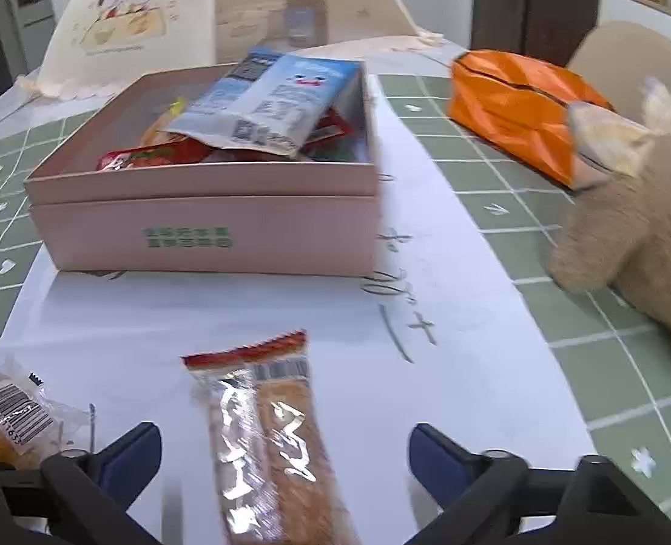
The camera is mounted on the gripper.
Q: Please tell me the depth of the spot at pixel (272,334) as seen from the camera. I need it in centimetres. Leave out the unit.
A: 21.6
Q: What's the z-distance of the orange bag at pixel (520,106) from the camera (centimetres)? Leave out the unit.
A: 35.0
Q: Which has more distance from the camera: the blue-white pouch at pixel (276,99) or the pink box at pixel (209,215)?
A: blue-white pouch
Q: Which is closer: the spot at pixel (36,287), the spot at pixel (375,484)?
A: spot at pixel (375,484)
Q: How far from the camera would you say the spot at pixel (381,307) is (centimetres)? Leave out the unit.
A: 23.1
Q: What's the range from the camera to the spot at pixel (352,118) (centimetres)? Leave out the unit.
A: 36.0
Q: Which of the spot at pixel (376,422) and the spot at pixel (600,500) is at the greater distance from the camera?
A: spot at pixel (376,422)
